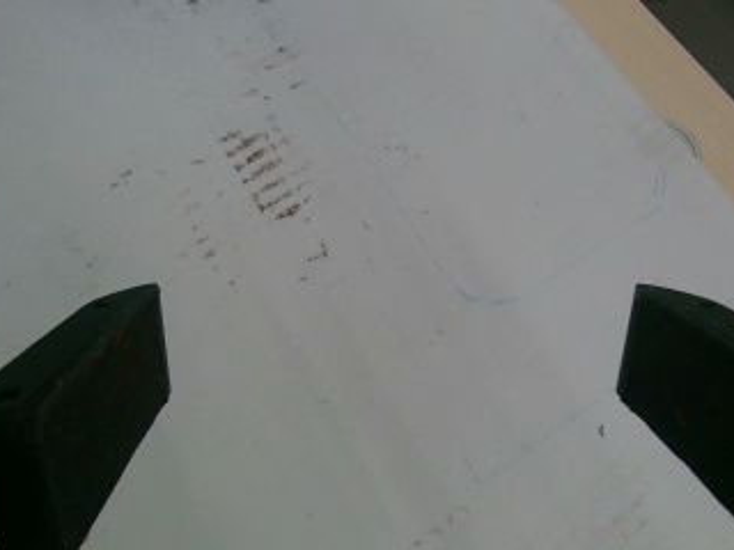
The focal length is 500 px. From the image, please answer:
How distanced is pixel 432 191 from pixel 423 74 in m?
0.092

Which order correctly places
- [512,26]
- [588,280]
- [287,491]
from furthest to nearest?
1. [512,26]
2. [588,280]
3. [287,491]

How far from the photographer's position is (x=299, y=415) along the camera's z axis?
27.0 cm

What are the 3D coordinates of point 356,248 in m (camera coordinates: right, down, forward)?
(-0.007, -0.016, 0.305)

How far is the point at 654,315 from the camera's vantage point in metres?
0.089

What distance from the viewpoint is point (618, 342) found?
0.305 metres

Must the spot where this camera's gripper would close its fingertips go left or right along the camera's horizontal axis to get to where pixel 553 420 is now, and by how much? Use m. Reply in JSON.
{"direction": "right", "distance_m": 0.101}

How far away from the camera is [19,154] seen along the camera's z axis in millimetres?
300

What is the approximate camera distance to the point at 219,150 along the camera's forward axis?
0.316 m

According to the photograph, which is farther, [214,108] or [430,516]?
[214,108]

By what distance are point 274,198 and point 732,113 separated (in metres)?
0.356

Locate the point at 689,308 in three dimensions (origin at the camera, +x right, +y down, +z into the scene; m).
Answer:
(0.053, 0.005, 0.084)

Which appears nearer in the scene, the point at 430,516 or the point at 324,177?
the point at 430,516

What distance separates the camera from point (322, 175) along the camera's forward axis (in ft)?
1.043

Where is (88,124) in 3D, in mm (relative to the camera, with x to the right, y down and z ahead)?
(-179, -97, 312)

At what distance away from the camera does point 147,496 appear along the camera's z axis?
9.81 inches

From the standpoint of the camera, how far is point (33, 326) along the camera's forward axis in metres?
0.269

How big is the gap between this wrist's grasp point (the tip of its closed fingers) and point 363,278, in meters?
0.187

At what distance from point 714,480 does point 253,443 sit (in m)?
0.224

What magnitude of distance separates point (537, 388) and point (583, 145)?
0.173 metres

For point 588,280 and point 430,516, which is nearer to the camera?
point 430,516

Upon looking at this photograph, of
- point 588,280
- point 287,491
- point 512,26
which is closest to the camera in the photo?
point 287,491

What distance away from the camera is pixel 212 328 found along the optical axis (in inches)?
11.00

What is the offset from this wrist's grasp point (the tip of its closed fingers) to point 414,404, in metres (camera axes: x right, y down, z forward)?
(0.022, 0.066, 0.166)

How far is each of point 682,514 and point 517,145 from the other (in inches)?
9.39

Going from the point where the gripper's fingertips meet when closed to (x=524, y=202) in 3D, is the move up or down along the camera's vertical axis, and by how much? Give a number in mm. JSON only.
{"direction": "up", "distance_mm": 53}

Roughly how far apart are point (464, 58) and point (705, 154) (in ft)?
0.623
